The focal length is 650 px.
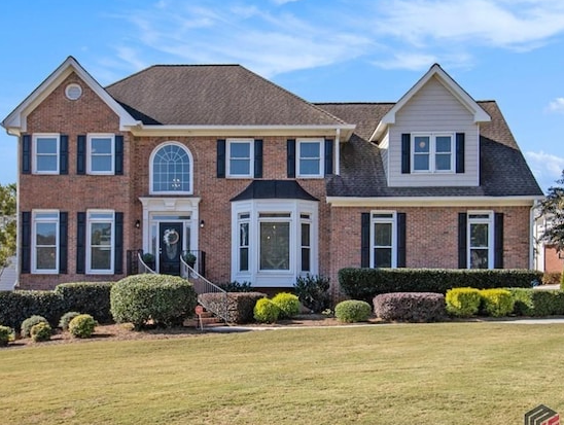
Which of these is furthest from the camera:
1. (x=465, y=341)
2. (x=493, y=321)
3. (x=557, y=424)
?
(x=493, y=321)

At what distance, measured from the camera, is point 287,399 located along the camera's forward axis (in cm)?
880

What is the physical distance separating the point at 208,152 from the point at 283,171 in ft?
9.04

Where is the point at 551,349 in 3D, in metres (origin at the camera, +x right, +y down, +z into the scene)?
(5.01, 2.55, 12.02)

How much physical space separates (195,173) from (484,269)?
34.1 ft

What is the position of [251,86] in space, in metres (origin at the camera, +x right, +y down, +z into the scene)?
(-1.17, -4.83, 24.90)

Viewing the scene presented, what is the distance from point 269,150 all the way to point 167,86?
524 centimetres

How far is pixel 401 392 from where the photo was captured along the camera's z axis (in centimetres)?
892

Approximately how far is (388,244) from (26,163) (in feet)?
41.7

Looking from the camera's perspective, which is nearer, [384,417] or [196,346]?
[384,417]

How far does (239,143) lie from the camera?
23.0 m

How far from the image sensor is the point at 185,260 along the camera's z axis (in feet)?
72.7

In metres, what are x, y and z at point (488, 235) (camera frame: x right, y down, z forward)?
(7.00, 0.77, 21.95)

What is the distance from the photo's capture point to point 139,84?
25.1 metres

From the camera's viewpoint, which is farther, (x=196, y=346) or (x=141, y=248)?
(x=141, y=248)

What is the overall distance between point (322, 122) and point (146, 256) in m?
7.62

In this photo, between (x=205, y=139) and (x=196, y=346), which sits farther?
(x=205, y=139)

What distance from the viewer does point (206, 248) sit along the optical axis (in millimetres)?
22646

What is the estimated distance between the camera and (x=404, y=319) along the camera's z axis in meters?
17.4

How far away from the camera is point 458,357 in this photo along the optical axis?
1140 centimetres

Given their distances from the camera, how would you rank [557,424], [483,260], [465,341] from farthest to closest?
[483,260]
[465,341]
[557,424]

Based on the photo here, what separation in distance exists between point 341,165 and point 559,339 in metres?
11.2

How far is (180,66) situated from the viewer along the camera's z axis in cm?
2624
